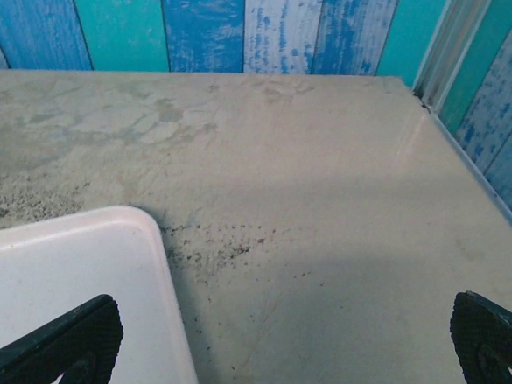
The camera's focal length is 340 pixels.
Relative to the jaws, the side-to-side position of the smooth pale tray located at x=66, y=260 is 15 centimetres left.
The distance between the camera and the smooth pale tray located at x=66, y=260 comes out to 23 centimetres.
